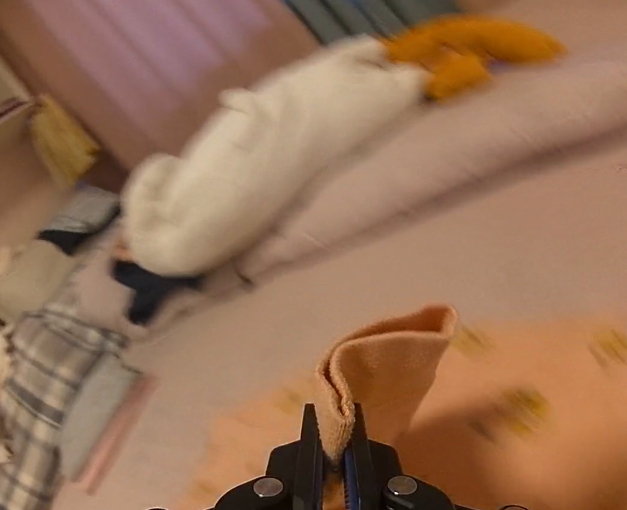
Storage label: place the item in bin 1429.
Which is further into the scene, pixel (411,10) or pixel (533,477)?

pixel (411,10)

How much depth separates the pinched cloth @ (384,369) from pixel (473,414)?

about 7.2 cm

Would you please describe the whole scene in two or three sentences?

The view is tilted and a little blurry, showing a black gripper above a pale pinkish surface with a peach patterned cloth in front of it. Further back lie a large white bundle and an orange item, with a pinkish curtain behind them. On the left are a plaid cloth and some folded-looking fabrics.

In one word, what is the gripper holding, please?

Fabric

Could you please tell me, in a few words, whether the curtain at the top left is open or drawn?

It appears drawn.

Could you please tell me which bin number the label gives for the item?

The label says the item should go in bin 1429.

